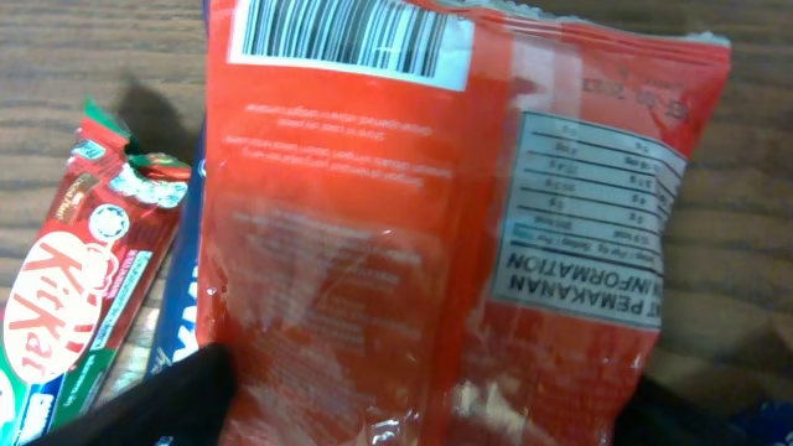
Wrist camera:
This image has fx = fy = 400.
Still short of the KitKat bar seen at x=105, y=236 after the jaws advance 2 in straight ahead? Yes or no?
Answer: no
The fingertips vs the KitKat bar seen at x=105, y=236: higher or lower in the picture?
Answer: lower
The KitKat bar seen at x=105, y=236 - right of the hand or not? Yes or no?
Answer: no
